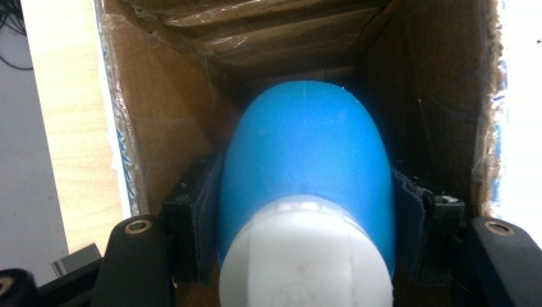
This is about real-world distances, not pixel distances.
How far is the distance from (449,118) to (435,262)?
4.2 cm

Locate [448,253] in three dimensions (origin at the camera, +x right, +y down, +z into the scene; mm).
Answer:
(45, 26, 71)

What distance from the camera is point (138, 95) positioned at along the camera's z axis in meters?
0.088

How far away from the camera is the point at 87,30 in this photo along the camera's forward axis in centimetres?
27.2

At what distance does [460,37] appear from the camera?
75mm

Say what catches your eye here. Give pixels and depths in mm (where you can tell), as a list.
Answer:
- blue bottle [307,166]
- cardboard box [173,115]: 107 mm

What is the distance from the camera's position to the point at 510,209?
226 mm

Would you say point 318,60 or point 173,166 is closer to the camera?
point 173,166

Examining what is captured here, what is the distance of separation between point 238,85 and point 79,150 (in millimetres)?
200

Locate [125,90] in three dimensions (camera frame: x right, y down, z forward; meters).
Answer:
(-0.044, -0.019, 0.083)

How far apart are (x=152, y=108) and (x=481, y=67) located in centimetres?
9.7

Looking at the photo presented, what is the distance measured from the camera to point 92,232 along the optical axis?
0.292 metres

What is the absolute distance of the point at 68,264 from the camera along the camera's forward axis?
0.300 m

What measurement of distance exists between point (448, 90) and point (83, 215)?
1.108ft

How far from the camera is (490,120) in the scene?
0.225 feet

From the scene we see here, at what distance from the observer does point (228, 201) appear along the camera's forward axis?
83mm

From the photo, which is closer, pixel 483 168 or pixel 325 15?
pixel 483 168

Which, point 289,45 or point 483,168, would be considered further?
point 289,45
